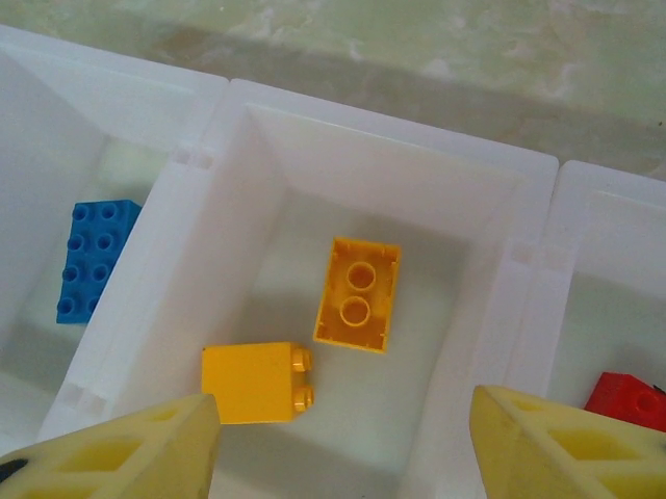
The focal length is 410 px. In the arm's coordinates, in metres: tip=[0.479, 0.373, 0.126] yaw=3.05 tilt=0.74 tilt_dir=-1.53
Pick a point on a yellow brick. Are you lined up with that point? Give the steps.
Yellow brick: pixel (257, 384)
Going straight down, the gripper lands at: (370, 391)
Offset right in the image ≈ -0.044 m
Offset up in the image ≈ 0.005 m
Image right, in the arm's axes = (cos(yaw), sin(yaw)) = (cos(3.05), sin(3.05)) = (-0.996, 0.091)
Image up, in the arm's axes = (-sin(yaw), cos(yaw)) = (-0.091, -0.996)
Move = offset right · image right + offset up · image up = -0.044 · (-0.996, 0.091) + 0.005 · (-0.091, -0.996) = (0.043, -0.009) m
New position = tip + move = (0.479, 0.373) + (0.043, -0.009) = (0.522, 0.364) m
Length of the move = √(0.043² + (-0.009)²) = 0.044 m
Lined up (within 0.02 m)? 0.044 ≥ 0.02, so no
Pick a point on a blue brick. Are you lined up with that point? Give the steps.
Blue brick: pixel (102, 224)
Going straight down, the gripper lands at: (370, 391)
Offset right in the image ≈ -0.132 m
Offset up in the image ≈ 0.084 m
Image right, in the arm's axes = (cos(yaw), sin(yaw)) = (cos(3.05), sin(3.05)) = (-0.996, 0.091)
Image up, in the arm's axes = (-sin(yaw), cos(yaw)) = (-0.091, -0.996)
Move = offset right · image right + offset up · image up = -0.132 · (-0.996, 0.091) + 0.084 · (-0.091, -0.996) = (0.124, -0.096) m
New position = tip + move = (0.479, 0.373) + (0.124, -0.096) = (0.603, 0.277) m
Length of the move = √(0.124² + (-0.096)²) = 0.157 m
Lined up (within 0.02 m)? 0.157 ≥ 0.02, so no
